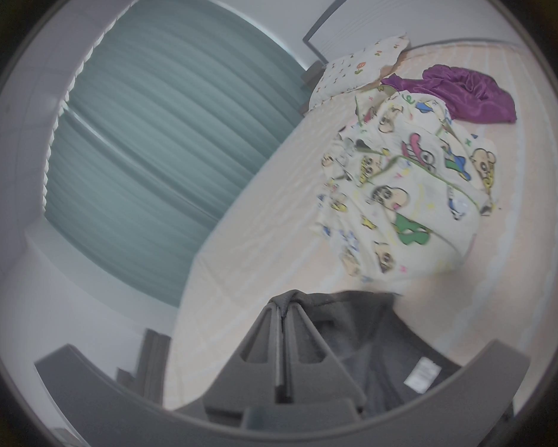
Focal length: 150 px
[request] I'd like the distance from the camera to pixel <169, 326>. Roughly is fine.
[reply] It's 1654 millimetres away.
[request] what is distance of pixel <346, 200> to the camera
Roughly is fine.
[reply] 218 millimetres from the camera.
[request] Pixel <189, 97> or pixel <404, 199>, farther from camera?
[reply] Pixel <189, 97> is more distant.
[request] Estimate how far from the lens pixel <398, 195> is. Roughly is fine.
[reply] Maybe 140 millimetres.
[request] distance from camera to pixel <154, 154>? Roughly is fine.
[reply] 1093 millimetres or so.
